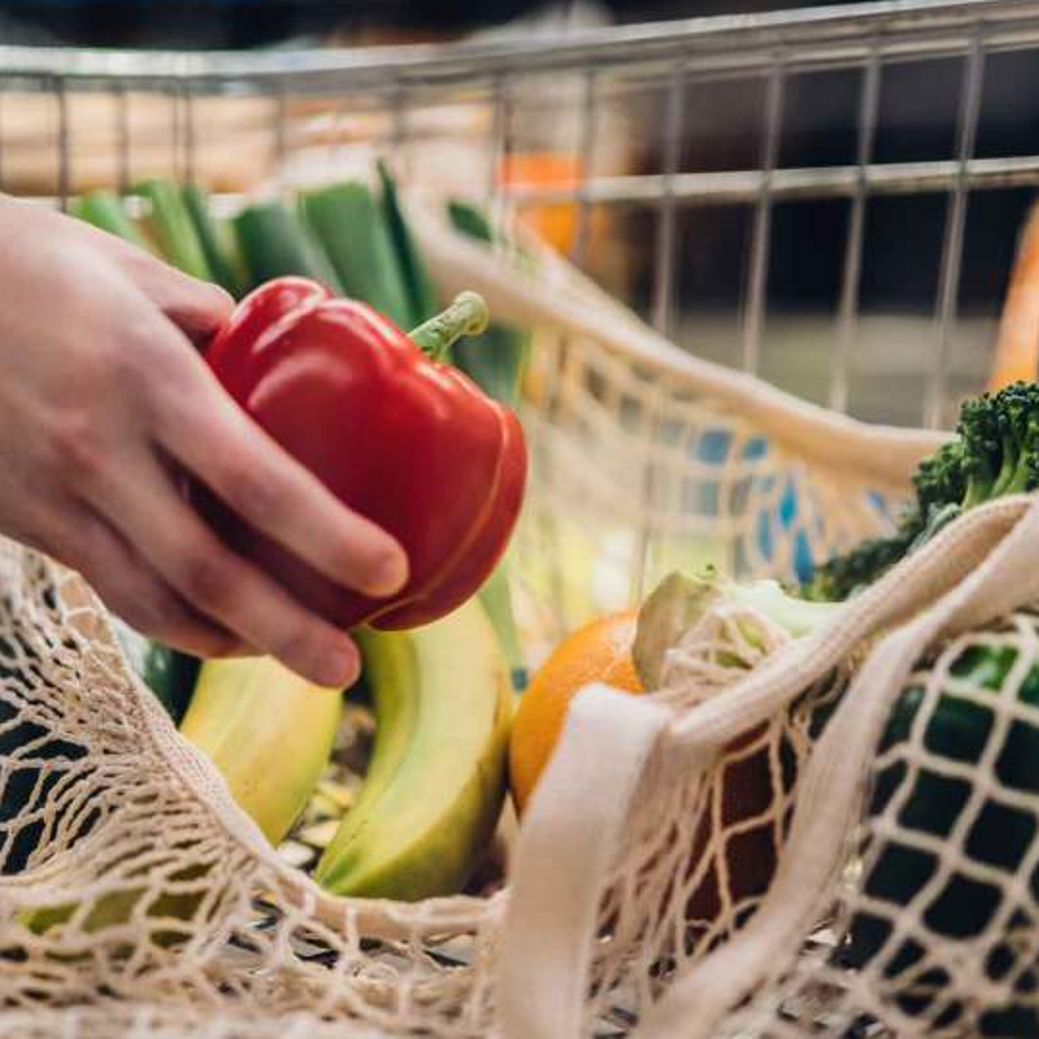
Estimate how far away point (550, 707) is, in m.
0.638
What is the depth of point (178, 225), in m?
0.933
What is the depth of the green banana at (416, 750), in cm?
66.9
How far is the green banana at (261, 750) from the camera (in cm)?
66.6
